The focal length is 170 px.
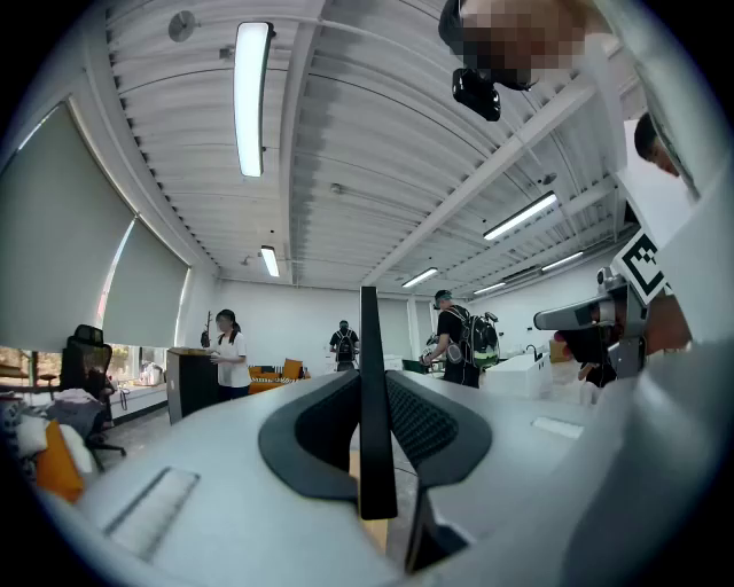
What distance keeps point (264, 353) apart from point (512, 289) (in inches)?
280.58

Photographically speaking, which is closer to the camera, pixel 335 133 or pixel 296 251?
pixel 335 133

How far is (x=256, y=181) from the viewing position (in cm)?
153.0

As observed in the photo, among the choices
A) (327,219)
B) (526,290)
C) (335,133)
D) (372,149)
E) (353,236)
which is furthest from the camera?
(526,290)

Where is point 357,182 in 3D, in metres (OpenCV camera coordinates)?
(-0.125, -1.183, 1.721)

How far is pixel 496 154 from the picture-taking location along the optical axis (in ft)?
4.030

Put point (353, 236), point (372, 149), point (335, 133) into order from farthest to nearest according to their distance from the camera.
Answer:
point (353, 236), point (372, 149), point (335, 133)

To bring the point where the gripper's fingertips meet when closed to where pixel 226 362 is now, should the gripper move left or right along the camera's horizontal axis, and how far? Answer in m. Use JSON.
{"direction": "left", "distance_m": 1.488}

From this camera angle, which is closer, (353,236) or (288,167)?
(288,167)

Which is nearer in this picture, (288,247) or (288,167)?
(288,167)

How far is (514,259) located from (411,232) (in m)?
3.159

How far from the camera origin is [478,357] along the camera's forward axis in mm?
1251

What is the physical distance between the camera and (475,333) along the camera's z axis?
1313 millimetres

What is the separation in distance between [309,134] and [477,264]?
162.61 inches

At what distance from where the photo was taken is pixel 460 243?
116.18 inches

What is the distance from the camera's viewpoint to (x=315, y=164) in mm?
1459

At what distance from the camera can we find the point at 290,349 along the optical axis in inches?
150.49

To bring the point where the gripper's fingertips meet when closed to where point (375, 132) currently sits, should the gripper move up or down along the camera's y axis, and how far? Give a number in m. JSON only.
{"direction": "up", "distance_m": 1.424}

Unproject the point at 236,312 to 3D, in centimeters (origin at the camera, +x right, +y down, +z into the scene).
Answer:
(-314.4, 53.0, 353.2)

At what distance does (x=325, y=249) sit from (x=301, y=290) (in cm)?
184.7

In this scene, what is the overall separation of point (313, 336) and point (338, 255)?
219.5 cm

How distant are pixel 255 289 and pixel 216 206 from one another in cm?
255.3

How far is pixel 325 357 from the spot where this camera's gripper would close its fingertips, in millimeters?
4380

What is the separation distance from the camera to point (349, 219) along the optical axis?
7.557ft

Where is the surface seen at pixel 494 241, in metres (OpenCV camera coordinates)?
(2.429, -0.945, 2.839)

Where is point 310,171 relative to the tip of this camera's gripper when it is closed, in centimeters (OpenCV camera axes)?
(-60.9, -128.0, 141.7)

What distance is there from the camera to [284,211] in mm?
1797
